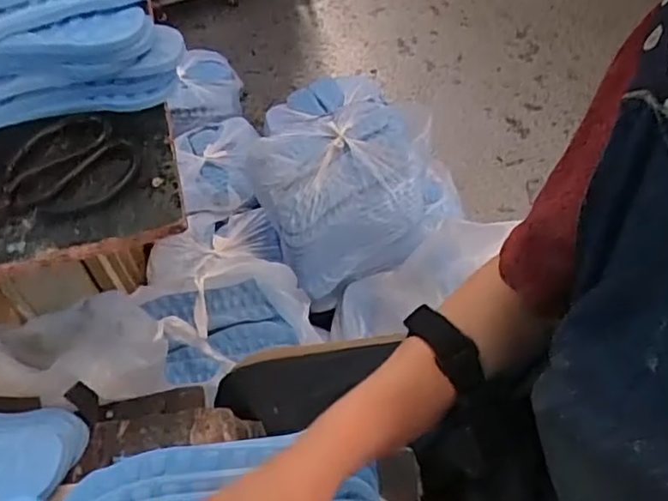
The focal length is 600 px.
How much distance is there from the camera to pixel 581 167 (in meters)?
0.34

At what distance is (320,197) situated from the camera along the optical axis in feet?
3.39

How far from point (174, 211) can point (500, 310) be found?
0.821ft

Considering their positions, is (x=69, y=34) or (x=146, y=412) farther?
(x=146, y=412)

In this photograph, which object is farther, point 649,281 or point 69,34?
point 69,34

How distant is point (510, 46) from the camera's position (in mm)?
2021

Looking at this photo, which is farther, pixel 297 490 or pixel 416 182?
pixel 416 182

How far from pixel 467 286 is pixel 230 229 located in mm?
849

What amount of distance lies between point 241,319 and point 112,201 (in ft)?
1.45

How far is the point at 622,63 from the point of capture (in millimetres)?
312

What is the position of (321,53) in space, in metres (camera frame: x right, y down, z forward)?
(-0.040, -0.657, 1.991)

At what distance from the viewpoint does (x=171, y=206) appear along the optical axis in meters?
0.45

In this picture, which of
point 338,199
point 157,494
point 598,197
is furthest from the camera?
point 338,199

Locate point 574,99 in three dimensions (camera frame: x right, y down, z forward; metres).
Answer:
(0.717, -0.452, 1.789)

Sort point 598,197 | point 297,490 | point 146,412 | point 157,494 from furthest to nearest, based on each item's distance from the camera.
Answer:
point 146,412 → point 157,494 → point 297,490 → point 598,197

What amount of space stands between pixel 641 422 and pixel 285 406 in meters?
0.37

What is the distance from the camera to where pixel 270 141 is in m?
1.10

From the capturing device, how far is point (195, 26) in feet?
6.75

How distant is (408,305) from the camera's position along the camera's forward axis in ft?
3.53

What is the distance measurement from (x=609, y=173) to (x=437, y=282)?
793mm

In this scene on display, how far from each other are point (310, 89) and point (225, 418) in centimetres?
109.6

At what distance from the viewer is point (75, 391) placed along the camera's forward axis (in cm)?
55.0

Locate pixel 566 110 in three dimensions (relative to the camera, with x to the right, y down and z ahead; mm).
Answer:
(681, -411, 1756)
